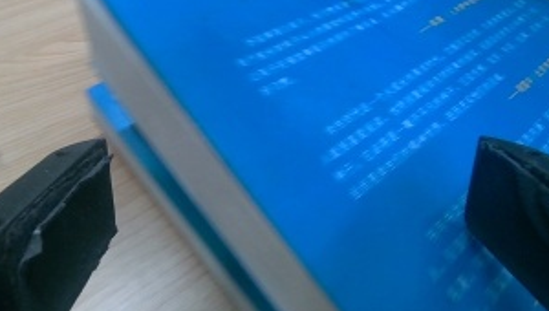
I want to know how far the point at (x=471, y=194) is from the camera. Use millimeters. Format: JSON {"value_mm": 93}
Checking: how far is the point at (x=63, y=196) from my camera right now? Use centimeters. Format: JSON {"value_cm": 7.0}
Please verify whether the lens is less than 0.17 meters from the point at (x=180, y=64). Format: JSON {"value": true}
